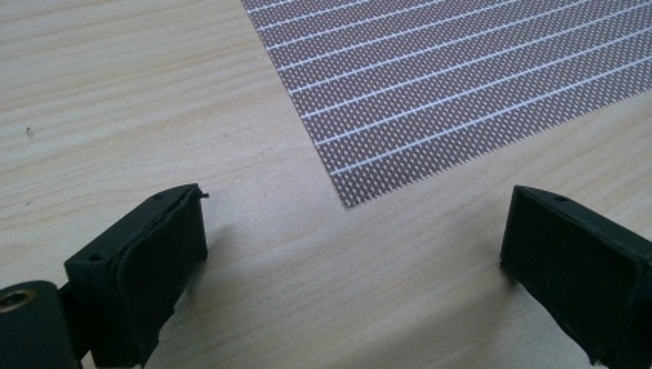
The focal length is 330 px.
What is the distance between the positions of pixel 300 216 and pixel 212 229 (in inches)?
1.07

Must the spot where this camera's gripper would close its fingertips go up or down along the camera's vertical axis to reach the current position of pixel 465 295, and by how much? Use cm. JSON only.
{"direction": "down", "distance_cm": 2.4}

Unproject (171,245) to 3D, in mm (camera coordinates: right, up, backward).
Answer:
(-34, -13, -73)

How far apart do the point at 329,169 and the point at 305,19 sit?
0.08 m

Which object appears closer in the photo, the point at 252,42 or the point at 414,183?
the point at 414,183

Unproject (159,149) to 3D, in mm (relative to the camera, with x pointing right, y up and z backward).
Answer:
(-58, 12, -115)

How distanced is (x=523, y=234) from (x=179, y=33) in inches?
5.84

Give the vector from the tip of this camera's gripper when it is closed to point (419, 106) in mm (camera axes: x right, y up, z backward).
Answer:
(25, 36, -9)

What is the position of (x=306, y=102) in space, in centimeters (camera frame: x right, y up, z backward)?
(-0.7, 3.1, -12.4)

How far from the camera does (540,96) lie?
0.410 ft

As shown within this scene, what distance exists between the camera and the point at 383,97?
125mm

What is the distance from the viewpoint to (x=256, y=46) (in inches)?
5.43

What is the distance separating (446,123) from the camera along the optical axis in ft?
0.39

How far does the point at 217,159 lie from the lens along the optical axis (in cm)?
11.3

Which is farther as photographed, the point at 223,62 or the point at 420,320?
the point at 223,62

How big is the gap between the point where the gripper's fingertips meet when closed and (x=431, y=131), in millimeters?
38

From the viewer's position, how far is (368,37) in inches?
5.50

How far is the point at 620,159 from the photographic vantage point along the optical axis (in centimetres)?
11.3

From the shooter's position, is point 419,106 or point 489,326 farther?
point 419,106

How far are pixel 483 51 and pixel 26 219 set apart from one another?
17.4 cm

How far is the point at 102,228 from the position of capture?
0.336 feet

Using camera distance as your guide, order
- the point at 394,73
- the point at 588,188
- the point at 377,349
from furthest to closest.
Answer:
the point at 394,73 > the point at 588,188 > the point at 377,349

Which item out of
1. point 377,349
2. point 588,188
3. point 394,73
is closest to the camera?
point 377,349

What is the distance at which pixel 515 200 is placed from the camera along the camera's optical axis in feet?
0.27

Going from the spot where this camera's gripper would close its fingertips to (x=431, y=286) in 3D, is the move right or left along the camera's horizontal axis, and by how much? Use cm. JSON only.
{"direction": "right", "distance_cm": 2.0}

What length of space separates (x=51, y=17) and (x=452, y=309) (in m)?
0.20

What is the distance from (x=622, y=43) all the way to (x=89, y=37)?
0.22m
